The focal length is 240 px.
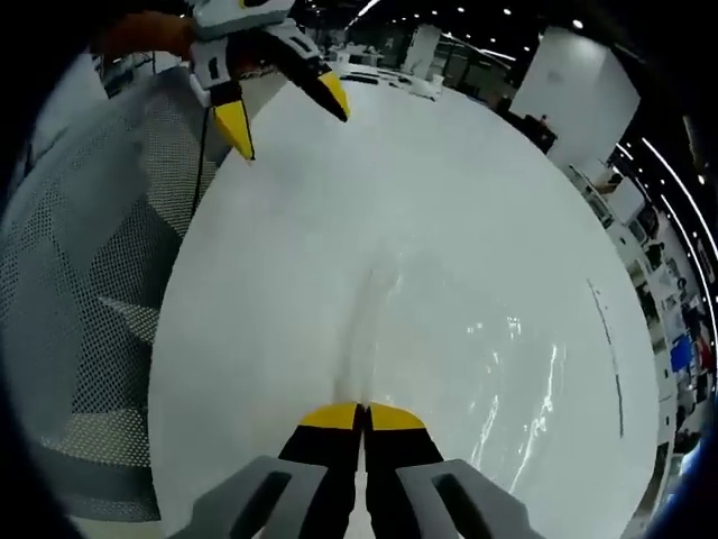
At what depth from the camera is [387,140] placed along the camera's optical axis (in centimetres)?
31.5

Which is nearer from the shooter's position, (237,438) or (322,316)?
(237,438)

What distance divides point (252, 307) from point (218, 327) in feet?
0.094

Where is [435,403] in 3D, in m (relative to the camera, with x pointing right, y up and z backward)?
(0.051, -0.078, -0.141)

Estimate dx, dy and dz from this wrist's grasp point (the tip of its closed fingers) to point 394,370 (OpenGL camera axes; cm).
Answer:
(1.1, 0.1, -2.1)

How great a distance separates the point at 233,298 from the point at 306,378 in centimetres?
7.5

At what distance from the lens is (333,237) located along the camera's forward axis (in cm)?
19.3

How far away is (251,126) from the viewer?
11.06 inches

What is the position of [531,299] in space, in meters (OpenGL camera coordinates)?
(0.188, -0.012, -0.212)

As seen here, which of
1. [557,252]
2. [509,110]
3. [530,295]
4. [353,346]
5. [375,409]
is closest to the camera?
[375,409]

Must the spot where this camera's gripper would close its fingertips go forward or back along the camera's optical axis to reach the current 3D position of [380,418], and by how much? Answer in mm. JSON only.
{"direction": "back", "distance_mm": 37}

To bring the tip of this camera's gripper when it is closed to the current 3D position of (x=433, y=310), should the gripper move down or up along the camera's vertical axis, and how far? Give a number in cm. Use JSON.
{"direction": "up", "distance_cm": 3.8}

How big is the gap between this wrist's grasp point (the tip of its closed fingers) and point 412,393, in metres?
0.031

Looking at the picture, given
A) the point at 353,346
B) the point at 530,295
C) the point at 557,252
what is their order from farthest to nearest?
the point at 557,252
the point at 530,295
the point at 353,346

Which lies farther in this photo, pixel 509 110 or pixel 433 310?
pixel 509 110

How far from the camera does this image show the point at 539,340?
0.611 feet

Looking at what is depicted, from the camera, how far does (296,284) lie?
16.5 cm

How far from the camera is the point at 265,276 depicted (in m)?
0.162

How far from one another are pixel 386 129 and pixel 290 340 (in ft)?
1.235

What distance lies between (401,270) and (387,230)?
4.3 centimetres

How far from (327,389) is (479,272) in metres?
0.175

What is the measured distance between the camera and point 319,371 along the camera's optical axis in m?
0.139

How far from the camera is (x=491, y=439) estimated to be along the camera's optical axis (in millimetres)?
132

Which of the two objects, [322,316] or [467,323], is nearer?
[322,316]

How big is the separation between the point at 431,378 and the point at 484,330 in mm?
68

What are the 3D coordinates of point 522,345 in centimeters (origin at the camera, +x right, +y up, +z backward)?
(15.1, -5.3, -17.9)

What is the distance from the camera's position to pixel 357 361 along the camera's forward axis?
147 mm
